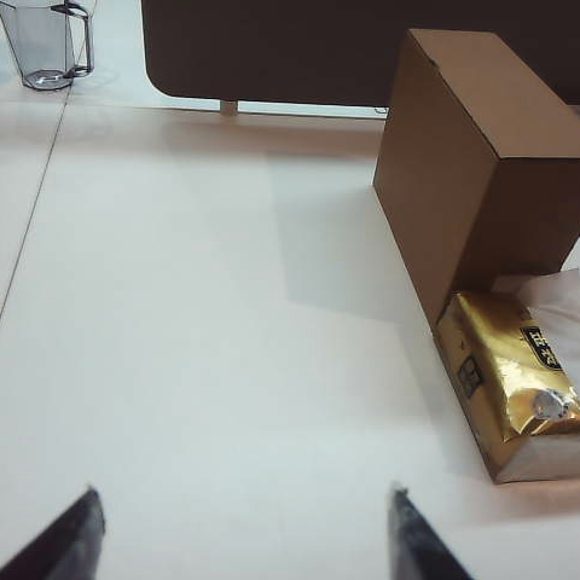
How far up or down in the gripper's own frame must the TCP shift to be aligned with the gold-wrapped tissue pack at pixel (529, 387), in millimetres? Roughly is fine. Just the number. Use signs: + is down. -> 157
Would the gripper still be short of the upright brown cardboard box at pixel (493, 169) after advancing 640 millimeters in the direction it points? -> no
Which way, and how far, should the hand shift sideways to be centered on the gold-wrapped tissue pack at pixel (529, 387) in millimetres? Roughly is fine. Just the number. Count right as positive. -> 163
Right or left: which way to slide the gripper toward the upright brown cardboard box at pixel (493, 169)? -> right
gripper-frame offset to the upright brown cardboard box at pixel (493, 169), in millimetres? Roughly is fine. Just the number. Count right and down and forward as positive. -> (139, 29, 303)
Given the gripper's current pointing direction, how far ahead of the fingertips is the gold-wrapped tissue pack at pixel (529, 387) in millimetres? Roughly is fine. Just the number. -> 230
